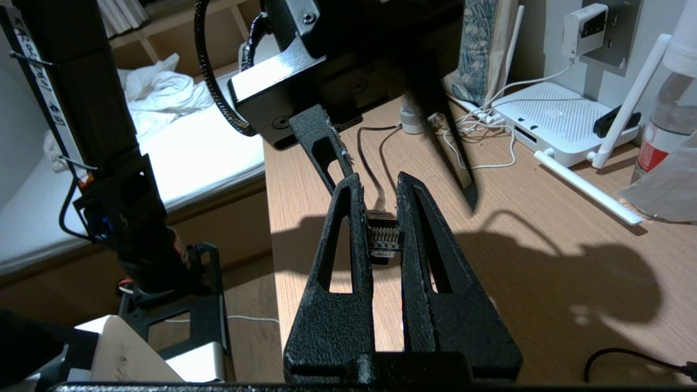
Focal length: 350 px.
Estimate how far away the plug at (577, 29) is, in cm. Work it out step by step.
Real size ≈ 5.5 cm
Edges: (563, 27), (604, 33)
Apparent size = √((604 − 563)² + (33 − 27)²) = 41 px
Distance = focal length × real size ÷ apparent size = 350 × 5.5 ÷ 41 = 47.0 cm
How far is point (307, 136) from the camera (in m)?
0.201
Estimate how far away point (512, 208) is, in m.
0.477
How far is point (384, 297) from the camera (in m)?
0.429
